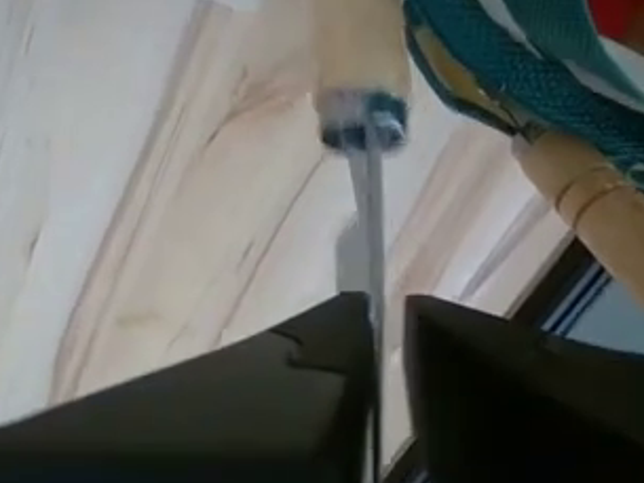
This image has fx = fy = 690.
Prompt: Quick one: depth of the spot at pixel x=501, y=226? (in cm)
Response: About 34.7cm

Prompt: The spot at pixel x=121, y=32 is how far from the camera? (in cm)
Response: About 21.3cm

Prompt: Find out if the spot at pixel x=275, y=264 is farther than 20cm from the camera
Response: Yes

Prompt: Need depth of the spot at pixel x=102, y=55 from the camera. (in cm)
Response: About 21.5cm

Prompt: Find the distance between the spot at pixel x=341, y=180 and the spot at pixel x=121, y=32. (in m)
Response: About 0.110m

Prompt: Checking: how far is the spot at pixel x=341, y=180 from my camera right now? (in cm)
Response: About 28.7cm

